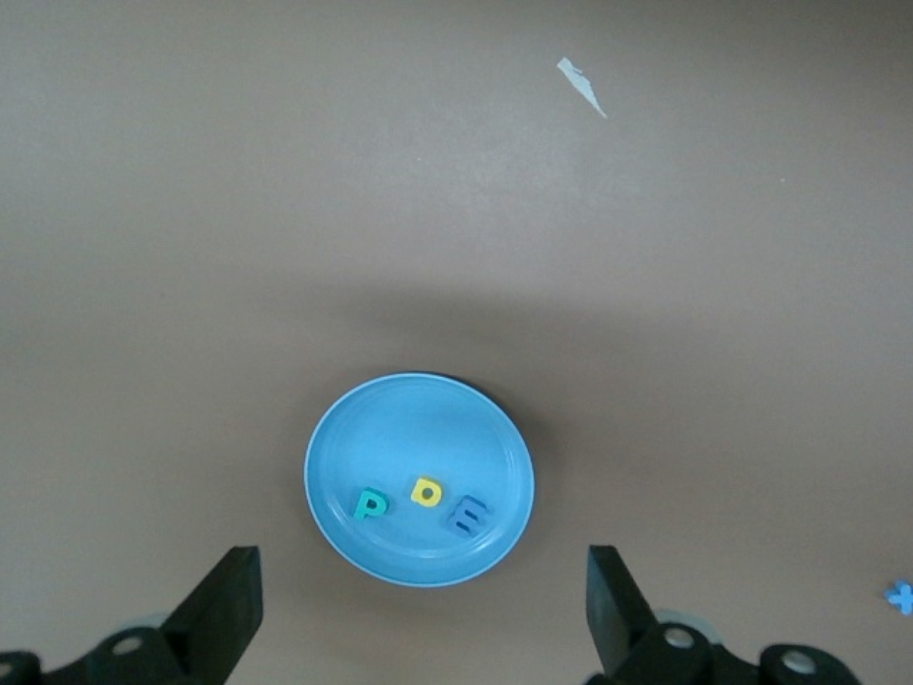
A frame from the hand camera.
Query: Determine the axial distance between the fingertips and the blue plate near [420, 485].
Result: 31.3 cm
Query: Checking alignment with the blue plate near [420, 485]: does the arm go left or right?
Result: left
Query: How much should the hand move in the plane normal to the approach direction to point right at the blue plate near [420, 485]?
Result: left 2.6 cm, down 8.5 cm
